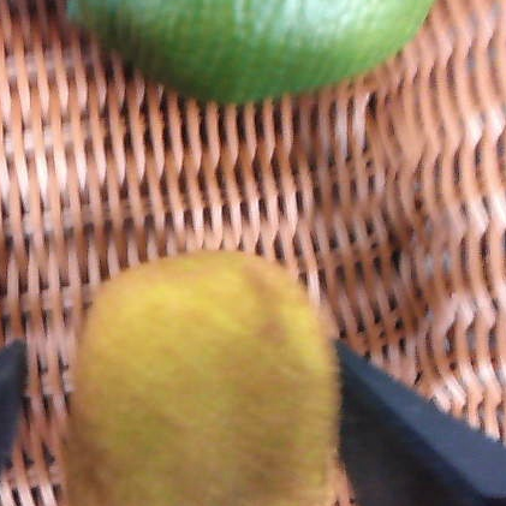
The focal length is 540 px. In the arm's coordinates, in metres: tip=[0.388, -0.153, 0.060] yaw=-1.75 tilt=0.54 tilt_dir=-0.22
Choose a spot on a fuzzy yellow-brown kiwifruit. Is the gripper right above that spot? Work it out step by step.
Fuzzy yellow-brown kiwifruit: at (202, 377)
Where the gripper would land: (178, 352)
Gap right in the image ≈ 0.004 m
Gap up in the image ≈ -0.003 m
Image right, in the arm's axes = (cos(yaw), sin(yaw)) = (cos(-1.75), sin(-1.75)) = (-0.178, -0.984)
Image up, in the arm's axes = (-sin(yaw), cos(yaw)) = (0.984, -0.178)
Move = gap right × image right + gap up × image up = 0.004 × (-0.178, -0.984) + (-0.003) × (0.984, -0.178) = (-0.004, -0.003) m
Target = tip + move = (0.388, -0.153) + (-0.004, -0.003) = (0.384, -0.156) m
Distance to move = √((-0.004)² + (-0.003)²) = 0.005 m
Lined up (within 0.02 m)? 0.005 < 0.02, so yes
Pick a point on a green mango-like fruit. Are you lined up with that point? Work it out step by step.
Green mango-like fruit: at (261, 6)
Where the gripper would land: (178, 352)
Gap right in the image ≈ 0.016 m
Gap up in the image ≈ 0.067 m
Image right, in the arm's axes = (cos(yaw), sin(yaw)) = (cos(-1.75), sin(-1.75)) = (-0.178, -0.984)
Image up, in the arm's axes = (-sin(yaw), cos(yaw)) = (0.984, -0.178)
Move = gap right × image right + gap up × image up = 0.016 × (-0.178, -0.984) + 0.067 × (0.984, -0.178) = (0.063, -0.028) m
Target = tip + move = (0.388, -0.153) + (0.063, -0.028) = (0.451, -0.181) m
Distance to move = √(0.063² + (-0.028)²) = 0.069 m
Lined up (within 0.02 m)? 0.069 ≥ 0.02, so no
